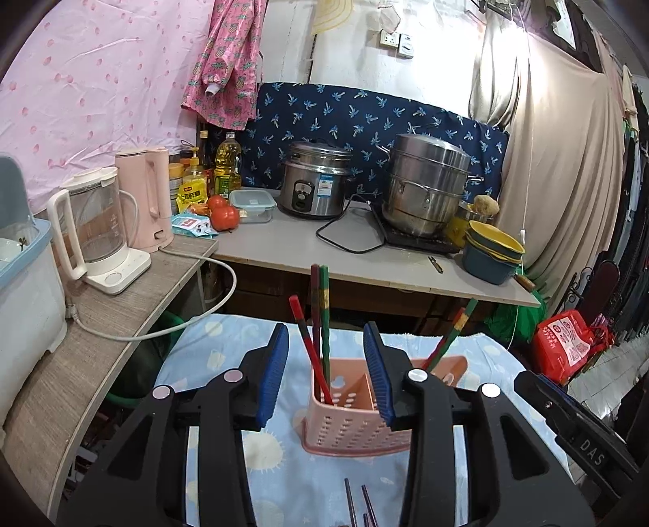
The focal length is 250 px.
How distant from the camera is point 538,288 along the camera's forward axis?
1016 mm

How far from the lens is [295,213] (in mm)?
864

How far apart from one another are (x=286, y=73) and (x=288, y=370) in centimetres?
120.1

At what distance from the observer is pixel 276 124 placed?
3.152ft

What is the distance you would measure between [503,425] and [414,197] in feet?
2.468

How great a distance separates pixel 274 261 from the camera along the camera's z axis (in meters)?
0.608

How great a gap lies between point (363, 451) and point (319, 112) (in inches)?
43.70

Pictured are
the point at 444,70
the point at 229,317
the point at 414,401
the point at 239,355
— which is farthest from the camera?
the point at 444,70

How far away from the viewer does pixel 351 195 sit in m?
1.147

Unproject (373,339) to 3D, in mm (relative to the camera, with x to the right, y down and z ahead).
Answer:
(22, 34, 106)

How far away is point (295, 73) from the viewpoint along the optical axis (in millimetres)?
915

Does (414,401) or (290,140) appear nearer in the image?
(414,401)

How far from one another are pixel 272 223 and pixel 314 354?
646 millimetres

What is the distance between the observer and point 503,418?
0.164 feet

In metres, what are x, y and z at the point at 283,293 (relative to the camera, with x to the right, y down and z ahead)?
(-0.135, 0.098, 0.795)

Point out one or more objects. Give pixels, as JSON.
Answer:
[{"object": "pink holder", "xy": [356, 409]}]

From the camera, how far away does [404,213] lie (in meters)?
0.768

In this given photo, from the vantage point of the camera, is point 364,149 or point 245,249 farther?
point 364,149
